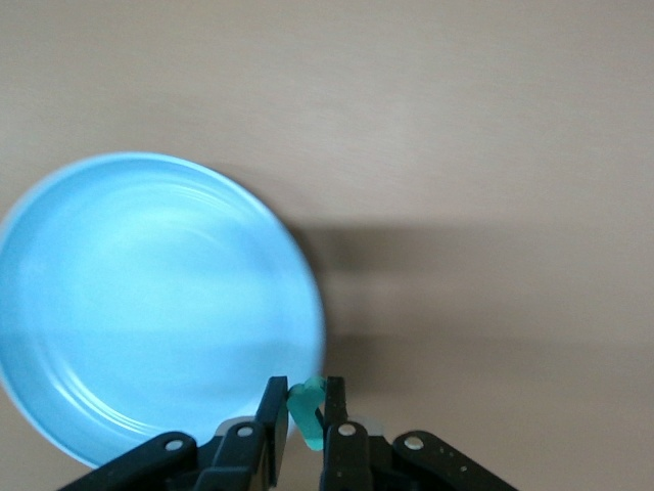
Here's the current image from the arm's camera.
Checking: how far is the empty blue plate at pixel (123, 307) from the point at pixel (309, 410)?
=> Approximately 0.157 meters
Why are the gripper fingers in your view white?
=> They aren't white; they're black.
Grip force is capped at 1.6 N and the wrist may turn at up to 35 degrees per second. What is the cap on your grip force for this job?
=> My grip force is capped at 1.6 N.
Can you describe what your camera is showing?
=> A black gripper holds a small teal object by the edge of a round blue plate on a plain beige surface.
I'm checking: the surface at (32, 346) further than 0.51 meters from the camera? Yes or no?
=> No
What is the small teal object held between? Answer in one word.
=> Fingers
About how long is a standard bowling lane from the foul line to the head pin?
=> It is 60 feet, or about 18.3 metres.
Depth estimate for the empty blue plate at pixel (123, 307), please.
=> Approximately 0.244 meters
